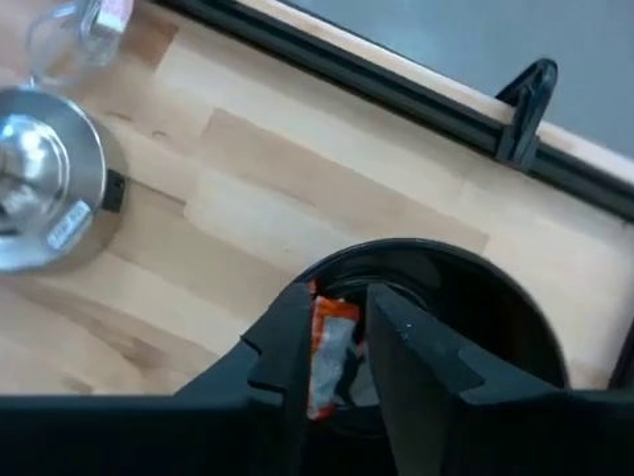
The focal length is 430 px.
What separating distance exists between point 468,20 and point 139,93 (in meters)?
1.162

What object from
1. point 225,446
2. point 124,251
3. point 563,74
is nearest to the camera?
point 225,446

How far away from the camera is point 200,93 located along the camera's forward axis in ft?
1.052

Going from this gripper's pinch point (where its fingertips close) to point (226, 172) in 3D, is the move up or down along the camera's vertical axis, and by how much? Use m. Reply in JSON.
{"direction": "up", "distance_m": 0.066}

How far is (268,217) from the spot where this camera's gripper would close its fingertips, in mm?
211

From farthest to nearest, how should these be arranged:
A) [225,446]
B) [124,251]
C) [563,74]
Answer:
[563,74] → [124,251] → [225,446]

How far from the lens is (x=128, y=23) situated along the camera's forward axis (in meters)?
0.325

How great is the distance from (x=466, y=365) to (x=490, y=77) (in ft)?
4.256

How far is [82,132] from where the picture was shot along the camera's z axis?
0.917 ft

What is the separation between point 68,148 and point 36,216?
0.048m

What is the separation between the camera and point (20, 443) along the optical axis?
3.4 centimetres

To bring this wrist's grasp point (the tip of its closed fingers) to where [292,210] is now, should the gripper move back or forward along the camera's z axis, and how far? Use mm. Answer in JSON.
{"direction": "forward", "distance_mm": 204}

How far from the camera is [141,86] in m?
0.320

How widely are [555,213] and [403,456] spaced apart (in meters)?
0.290

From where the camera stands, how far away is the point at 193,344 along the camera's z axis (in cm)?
30.3

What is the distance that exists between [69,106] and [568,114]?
1271 mm

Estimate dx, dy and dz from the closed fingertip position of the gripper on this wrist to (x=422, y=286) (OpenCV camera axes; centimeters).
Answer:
(6.2, 1.4, 18.2)

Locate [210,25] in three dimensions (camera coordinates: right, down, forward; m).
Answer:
(-0.082, -0.162, 0.325)

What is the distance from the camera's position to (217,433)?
35 millimetres

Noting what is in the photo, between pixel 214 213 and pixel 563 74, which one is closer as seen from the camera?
pixel 214 213

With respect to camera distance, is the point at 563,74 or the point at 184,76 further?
the point at 563,74

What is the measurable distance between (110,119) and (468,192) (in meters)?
0.272

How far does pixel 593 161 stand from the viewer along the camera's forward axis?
0.316m

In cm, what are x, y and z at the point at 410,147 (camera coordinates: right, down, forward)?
(6.9, -6.7, 31.9)

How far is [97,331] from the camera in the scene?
30.3 centimetres

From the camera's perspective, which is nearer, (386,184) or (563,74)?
(386,184)

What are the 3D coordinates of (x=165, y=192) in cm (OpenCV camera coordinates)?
(-11.1, -3.4, 31.3)
